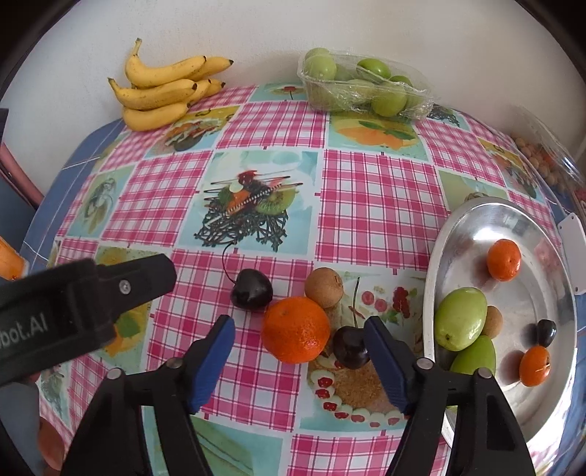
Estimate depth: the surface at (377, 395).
About 12.4 cm.
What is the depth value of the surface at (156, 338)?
About 14.7 cm.
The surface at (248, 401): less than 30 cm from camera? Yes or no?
Yes.
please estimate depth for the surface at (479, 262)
About 15.4 cm.
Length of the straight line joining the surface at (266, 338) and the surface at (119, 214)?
About 23.4 cm.
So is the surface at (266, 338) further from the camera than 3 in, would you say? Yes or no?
Yes.
